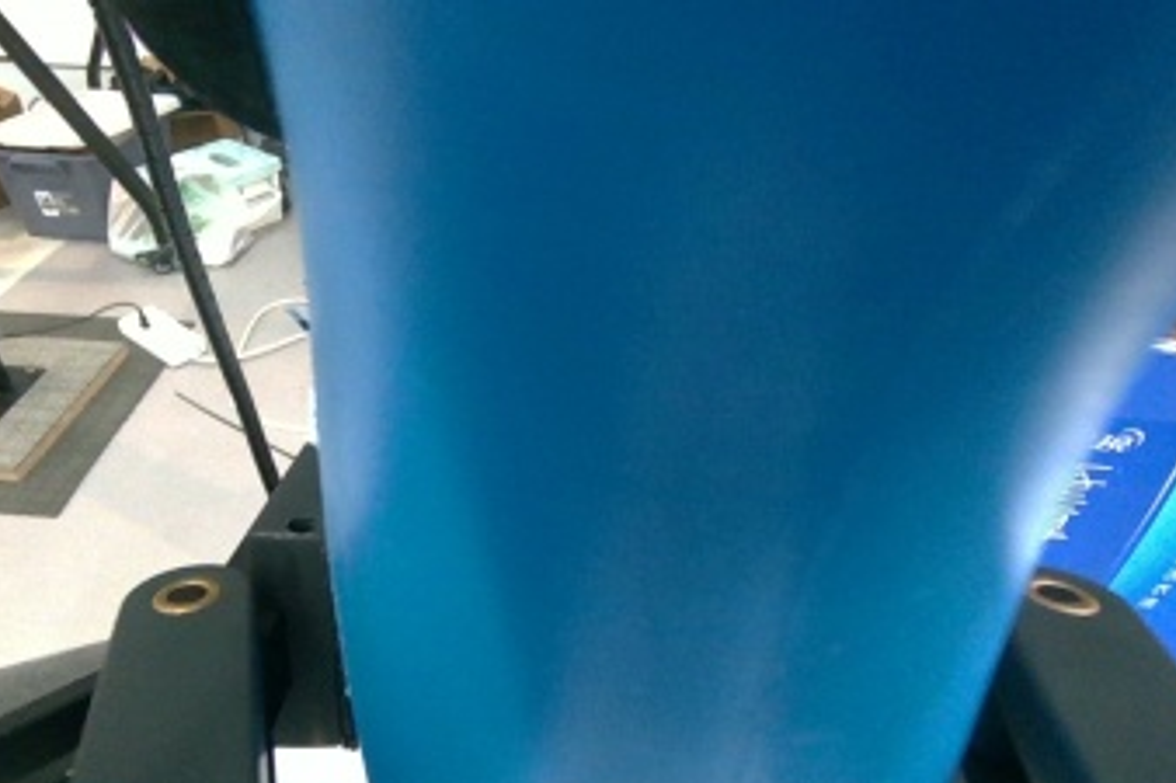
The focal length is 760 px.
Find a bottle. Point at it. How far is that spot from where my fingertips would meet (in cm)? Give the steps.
Where the fingertips would meet: at (559, 460), depth ~ 11.2 cm
Bottle: at (735, 381), depth ~ 4.2 cm
Forward = object depth - fingertip depth = 4.2 - 11.2 = -7.0 cm
Right of the fingertips ~ 0.4 cm
Down from the fingertips ~ -0.9 cm
Total distance = sqrt(forward**2 + right**2 + down**2) = sqrt((-7.0)**2 + 0.4**2 + (-0.9)**2) = 7.1 cm
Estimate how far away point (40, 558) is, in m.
1.212
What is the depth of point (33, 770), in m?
0.068
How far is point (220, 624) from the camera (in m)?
0.072
